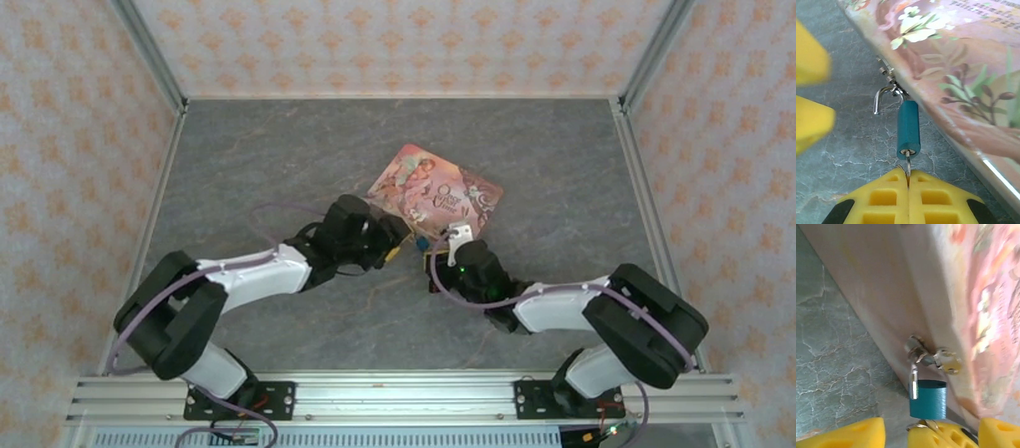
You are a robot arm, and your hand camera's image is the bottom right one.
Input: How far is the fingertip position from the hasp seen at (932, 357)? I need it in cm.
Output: 3.9cm
